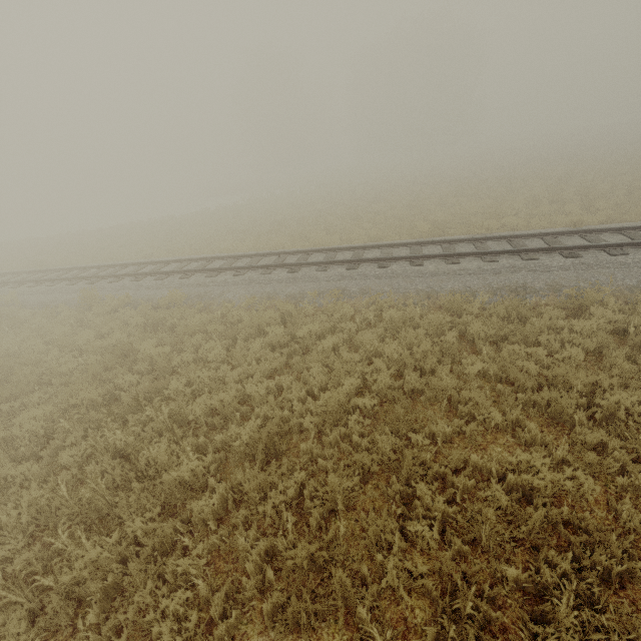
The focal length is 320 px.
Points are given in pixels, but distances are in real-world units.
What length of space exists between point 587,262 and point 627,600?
27.3ft

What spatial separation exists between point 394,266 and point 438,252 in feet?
6.11

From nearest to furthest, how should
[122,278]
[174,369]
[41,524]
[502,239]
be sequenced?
[41,524] < [174,369] < [502,239] < [122,278]

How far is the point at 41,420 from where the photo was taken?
6.68 metres

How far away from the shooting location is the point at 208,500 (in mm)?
4598

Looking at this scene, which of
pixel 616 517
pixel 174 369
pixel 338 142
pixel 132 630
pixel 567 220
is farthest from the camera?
pixel 338 142

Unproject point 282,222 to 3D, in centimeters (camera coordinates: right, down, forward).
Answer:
(-243, -633, 2077)

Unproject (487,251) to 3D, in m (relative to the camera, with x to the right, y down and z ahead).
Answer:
(5.26, -2.16, 10.11)

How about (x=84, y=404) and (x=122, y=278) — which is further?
(x=122, y=278)

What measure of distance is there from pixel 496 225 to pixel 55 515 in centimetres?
1580

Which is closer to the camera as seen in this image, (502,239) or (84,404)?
(84,404)

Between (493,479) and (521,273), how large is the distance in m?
6.66

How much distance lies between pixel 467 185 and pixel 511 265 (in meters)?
17.2

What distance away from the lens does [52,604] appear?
12.1 feet

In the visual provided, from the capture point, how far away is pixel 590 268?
8.78 m

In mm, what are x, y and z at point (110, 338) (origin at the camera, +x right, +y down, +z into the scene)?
(-6480, 541, 9898)

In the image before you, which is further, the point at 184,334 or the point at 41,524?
the point at 184,334

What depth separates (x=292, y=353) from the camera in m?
8.12

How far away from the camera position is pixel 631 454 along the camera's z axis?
4512mm

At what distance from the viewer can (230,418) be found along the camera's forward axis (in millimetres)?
6328

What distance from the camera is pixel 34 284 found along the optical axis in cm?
1531
